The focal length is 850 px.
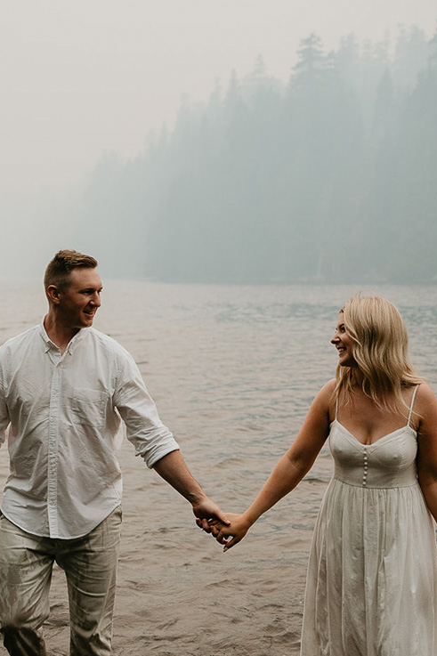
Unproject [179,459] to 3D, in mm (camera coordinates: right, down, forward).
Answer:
(-205, 686, 4445)

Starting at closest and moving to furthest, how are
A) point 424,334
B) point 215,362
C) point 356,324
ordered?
point 356,324 < point 215,362 < point 424,334

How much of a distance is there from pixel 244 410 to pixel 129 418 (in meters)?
12.9

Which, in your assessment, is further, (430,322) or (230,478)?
(430,322)

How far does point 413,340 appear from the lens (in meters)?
31.0

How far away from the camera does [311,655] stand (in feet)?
14.2

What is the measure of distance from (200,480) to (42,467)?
7351 millimetres

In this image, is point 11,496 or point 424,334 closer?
point 11,496

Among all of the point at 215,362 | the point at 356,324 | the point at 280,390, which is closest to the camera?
the point at 356,324

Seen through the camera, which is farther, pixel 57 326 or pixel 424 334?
pixel 424 334

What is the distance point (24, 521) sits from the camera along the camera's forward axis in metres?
4.29

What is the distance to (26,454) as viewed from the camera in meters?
4.28

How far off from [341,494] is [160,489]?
766 cm

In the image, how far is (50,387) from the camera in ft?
13.9

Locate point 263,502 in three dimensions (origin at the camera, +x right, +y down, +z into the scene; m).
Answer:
(0.23, 0.91, 4.46)

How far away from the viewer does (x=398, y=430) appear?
3895 mm

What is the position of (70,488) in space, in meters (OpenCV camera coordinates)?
(-0.74, 0.80, 4.23)

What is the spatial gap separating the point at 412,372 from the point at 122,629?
364 centimetres

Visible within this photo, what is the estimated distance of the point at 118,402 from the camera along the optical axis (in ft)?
14.3

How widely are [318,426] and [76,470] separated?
122 centimetres

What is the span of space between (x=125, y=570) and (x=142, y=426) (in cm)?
404

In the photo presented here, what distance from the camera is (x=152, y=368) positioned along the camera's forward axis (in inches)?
950

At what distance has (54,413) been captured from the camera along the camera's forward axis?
423cm
